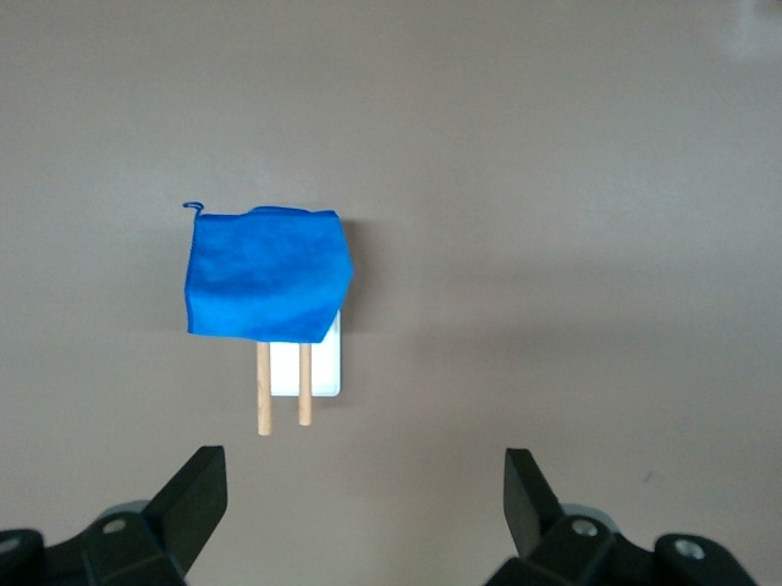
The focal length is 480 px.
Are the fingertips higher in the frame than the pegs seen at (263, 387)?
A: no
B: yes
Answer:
A: no
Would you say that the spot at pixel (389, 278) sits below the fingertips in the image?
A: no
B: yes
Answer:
A: no
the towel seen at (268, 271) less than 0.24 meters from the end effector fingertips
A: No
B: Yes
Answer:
A: No
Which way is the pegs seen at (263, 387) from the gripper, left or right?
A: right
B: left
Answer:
B: left
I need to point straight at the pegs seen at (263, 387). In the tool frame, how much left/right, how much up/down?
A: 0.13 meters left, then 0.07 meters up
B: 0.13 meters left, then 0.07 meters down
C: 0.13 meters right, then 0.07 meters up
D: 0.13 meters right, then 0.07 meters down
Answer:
B: 0.13 meters left, then 0.07 meters down
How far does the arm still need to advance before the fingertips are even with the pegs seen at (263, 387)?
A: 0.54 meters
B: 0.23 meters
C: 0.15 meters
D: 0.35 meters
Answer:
D: 0.35 meters
